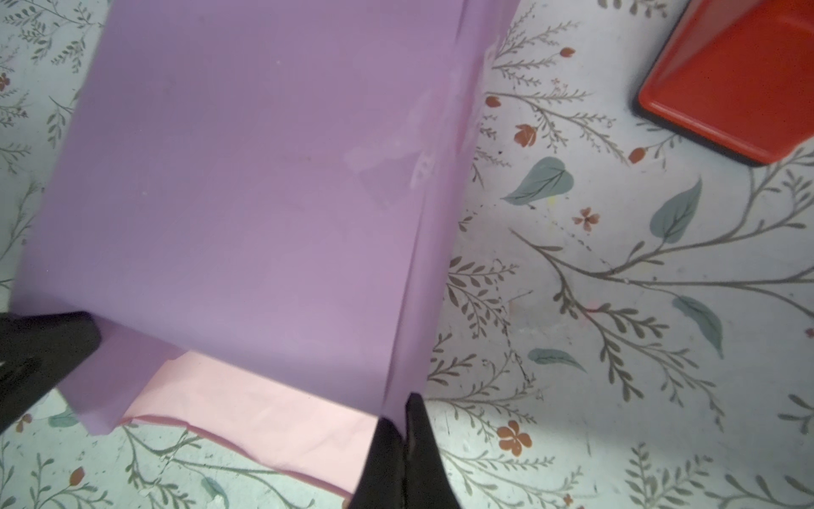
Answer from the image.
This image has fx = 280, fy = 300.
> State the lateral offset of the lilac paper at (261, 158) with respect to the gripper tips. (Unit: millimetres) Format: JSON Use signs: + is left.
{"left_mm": 41}
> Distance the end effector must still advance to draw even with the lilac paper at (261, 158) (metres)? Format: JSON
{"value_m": 0.024}
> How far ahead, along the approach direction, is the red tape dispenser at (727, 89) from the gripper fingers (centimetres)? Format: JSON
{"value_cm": 6.0}
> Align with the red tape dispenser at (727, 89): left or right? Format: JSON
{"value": "right"}
